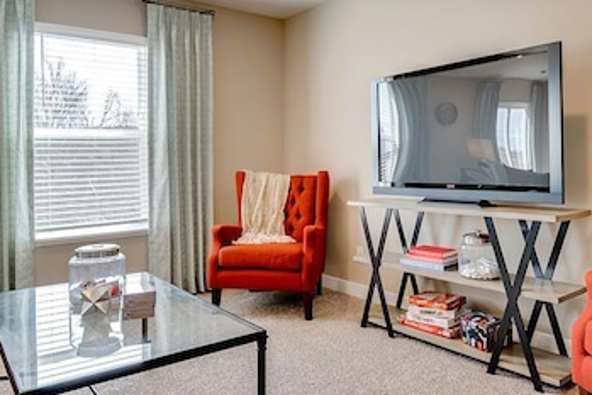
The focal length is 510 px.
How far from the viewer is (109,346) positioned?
5.81 ft

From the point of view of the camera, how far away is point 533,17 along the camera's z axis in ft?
8.81

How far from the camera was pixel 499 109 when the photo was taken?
8.47 ft

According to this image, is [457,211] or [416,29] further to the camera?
[416,29]

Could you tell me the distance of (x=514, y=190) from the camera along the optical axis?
2.56 meters

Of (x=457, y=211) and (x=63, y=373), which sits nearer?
(x=63, y=373)

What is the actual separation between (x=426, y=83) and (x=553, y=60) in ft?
2.71

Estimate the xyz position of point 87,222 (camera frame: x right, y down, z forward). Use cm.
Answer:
(-153, 18, 392)

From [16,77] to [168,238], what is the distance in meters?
1.54

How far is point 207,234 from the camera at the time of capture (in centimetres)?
428

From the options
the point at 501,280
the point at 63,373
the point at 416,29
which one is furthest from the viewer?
the point at 416,29

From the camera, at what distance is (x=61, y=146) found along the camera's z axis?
3.80 meters

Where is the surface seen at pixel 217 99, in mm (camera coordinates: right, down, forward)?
(-655, -849, 4355)

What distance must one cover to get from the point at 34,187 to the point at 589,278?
11.3ft

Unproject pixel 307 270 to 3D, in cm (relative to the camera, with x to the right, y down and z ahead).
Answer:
(9, 48, 349)

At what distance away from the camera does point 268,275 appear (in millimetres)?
3551

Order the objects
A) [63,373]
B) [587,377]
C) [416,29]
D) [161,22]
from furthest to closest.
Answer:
[161,22]
[416,29]
[587,377]
[63,373]

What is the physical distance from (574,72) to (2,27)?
3.50 metres

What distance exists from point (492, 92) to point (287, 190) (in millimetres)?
1878

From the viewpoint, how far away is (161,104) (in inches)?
159

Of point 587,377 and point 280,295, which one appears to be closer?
point 587,377

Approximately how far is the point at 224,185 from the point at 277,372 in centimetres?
212

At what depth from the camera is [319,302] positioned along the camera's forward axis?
12.9 feet
